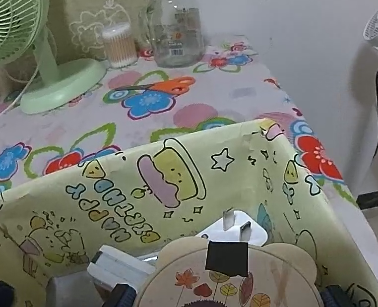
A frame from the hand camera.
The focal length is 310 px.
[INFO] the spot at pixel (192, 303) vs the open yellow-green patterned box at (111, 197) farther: The open yellow-green patterned box at (111, 197).
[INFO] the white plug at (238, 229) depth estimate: 157 millimetres.
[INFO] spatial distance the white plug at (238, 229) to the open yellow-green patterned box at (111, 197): 75 millimetres.
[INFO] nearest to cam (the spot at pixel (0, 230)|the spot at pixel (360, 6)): The spot at pixel (0, 230).
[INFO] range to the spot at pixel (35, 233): 176 millimetres.
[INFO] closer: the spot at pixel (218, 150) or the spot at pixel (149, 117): The spot at pixel (218, 150).
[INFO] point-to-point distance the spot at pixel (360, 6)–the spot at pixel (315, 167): 522 millimetres.
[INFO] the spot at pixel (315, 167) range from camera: 270 millimetres.
